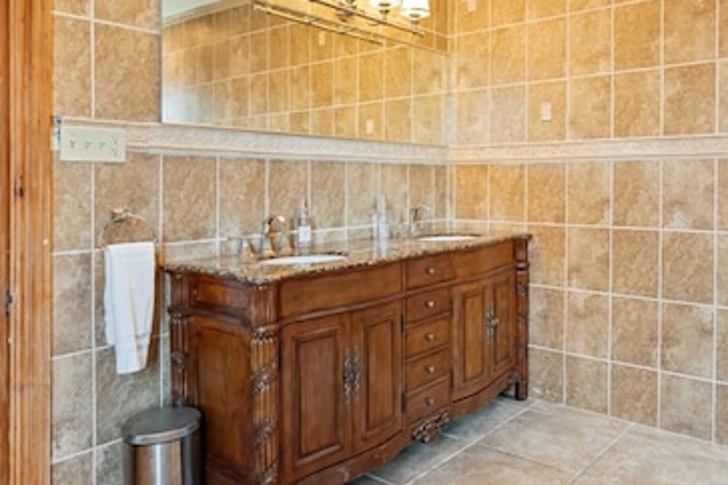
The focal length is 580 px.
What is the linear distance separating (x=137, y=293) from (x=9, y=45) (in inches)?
34.1

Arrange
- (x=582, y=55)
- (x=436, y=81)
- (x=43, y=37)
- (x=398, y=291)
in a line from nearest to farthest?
(x=43, y=37) < (x=398, y=291) < (x=582, y=55) < (x=436, y=81)

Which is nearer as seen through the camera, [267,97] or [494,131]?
[267,97]

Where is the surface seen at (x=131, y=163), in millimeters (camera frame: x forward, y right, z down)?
(2095, -805, -283)

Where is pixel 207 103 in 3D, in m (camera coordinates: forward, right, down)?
(2.28, -0.60, -0.55)

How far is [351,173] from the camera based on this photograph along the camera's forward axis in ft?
9.64

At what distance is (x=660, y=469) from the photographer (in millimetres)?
2406

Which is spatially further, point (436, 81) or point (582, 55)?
point (436, 81)

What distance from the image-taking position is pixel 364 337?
86.5 inches

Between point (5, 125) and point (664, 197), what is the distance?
266 centimetres

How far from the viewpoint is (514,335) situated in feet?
10.2

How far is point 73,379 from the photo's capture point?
201 centimetres

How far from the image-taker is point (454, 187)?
3.51 meters

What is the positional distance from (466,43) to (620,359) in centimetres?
197

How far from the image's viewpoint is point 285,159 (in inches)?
103

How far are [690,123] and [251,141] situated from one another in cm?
198

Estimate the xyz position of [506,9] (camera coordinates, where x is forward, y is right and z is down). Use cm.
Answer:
(318, 82, -133)

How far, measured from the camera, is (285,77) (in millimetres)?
2610

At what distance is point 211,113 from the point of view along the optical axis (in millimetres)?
2297

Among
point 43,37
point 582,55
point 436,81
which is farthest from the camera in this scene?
point 436,81

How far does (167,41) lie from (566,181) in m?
2.03

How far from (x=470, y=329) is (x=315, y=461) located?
1.01 metres
